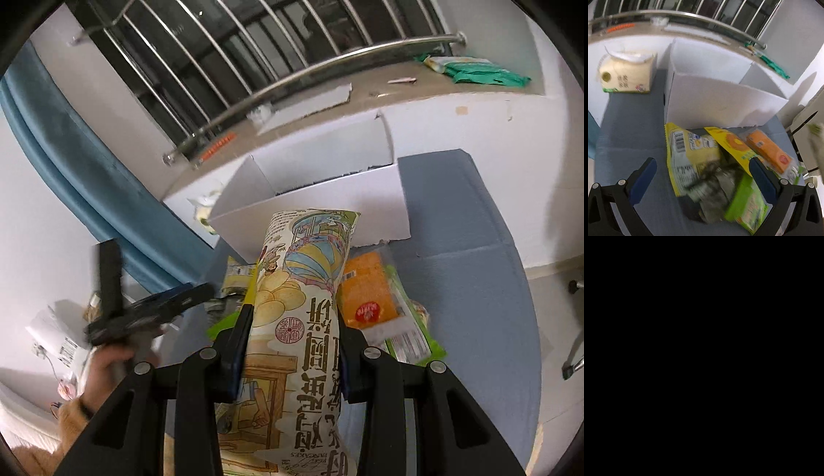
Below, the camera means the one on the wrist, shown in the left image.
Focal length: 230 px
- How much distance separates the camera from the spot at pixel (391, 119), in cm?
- It's 33.5 cm away.
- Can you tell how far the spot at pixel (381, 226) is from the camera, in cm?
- Somewhere near 26.9 cm.
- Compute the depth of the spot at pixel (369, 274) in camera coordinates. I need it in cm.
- Approximately 24.1 cm.
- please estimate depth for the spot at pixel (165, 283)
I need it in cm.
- Approximately 74.0 cm.
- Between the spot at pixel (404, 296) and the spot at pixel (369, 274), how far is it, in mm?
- I'd say 55 mm.
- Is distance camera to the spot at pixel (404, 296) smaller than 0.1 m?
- No.
